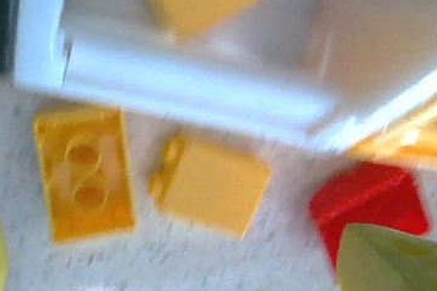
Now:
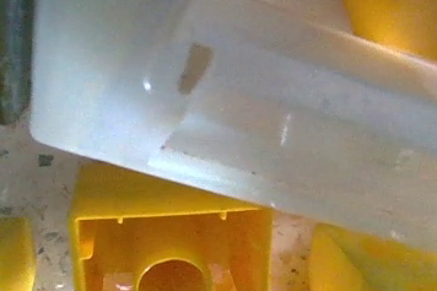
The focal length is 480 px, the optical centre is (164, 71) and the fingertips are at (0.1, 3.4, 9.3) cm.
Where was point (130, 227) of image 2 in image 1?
[62, 134]
